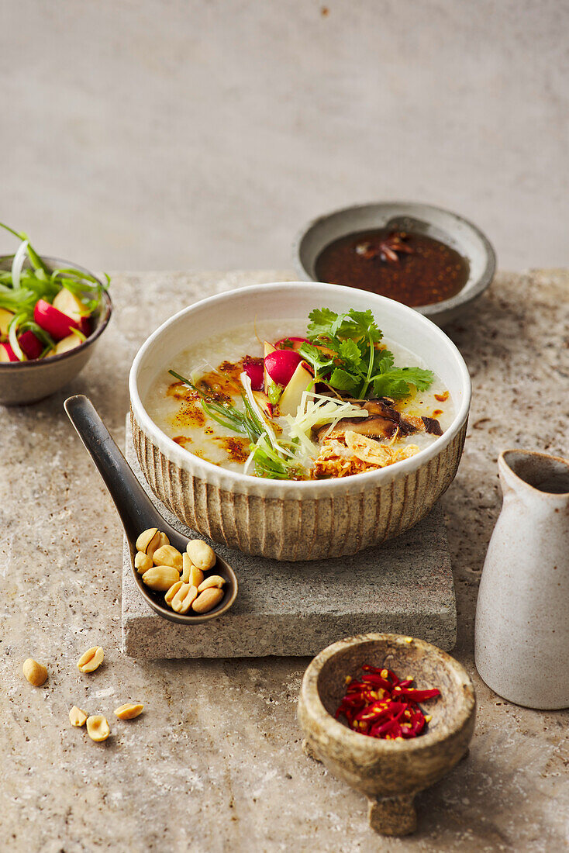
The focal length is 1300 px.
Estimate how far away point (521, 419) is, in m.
0.680
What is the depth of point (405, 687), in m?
0.498
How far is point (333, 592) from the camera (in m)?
0.542
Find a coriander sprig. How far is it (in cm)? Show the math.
Location: (357, 357)
Opposite edges: (308, 326), (424, 390)
Size in pixels = √((424 − 308)² + (390 − 326)²) = 132 px
True size ≈ 5.8 cm
Depth = focal length × true size ÷ size in pixels = 1300 × 5.8 ÷ 132 = 57.1 cm
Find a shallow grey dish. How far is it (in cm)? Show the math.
Location: (410, 223)
Opposite edges: (306, 225), (494, 263)
Size in pixels = √((494 − 306)² + (263 − 225)²) = 192 px
True size ≈ 11.5 cm
Depth = focal length × true size ÷ size in pixels = 1300 × 11.5 ÷ 192 = 77.9 cm
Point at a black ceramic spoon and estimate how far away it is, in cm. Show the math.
Location: (138, 506)
Opposite edges: (68, 398), (208, 619)
Size in pixels = √((208 − 68)² + (619 − 398)²) = 262 px
True size ≈ 11.5 cm
Depth = focal length × true size ÷ size in pixels = 1300 × 11.5 ÷ 262 = 57.1 cm
